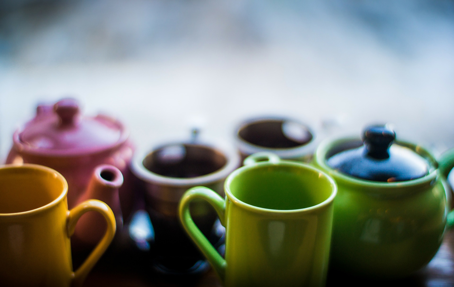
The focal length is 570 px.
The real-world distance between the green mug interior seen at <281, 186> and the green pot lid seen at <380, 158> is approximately 8.0 cm.
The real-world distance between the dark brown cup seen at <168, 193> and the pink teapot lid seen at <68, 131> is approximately 10.7 cm.
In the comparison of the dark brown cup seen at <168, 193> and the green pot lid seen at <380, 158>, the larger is the dark brown cup.
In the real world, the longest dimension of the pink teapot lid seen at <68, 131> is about 9.5 cm.
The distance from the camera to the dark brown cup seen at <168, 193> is 45.2 cm.
